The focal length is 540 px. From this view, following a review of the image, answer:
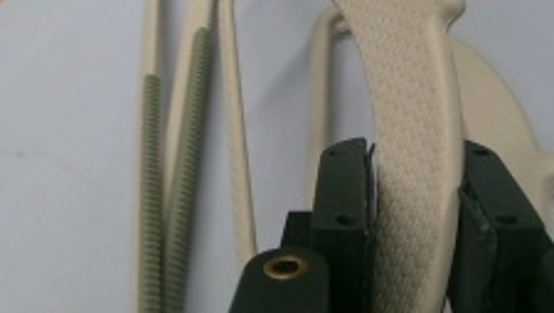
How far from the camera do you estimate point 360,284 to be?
0.07m

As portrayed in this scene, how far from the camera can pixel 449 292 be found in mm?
81

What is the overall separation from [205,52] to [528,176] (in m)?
0.13

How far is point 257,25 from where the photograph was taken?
8.69 inches

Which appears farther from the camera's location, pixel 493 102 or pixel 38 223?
pixel 38 223

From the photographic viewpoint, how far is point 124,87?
0.24 m

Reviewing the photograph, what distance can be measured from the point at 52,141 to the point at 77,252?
5.6 centimetres

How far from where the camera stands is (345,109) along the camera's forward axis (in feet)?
0.61

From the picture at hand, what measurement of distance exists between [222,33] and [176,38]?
0.083 ft

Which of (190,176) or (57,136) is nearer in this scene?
(190,176)

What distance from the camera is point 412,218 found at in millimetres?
83

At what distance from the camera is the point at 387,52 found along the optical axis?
9.0cm

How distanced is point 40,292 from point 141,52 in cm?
10.4

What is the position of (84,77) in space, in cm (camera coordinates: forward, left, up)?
(24.9, 8.3, 3.5)

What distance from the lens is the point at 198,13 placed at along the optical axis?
23.2 cm

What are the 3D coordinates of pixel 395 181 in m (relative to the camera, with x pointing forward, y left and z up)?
(0.087, -0.020, -0.004)
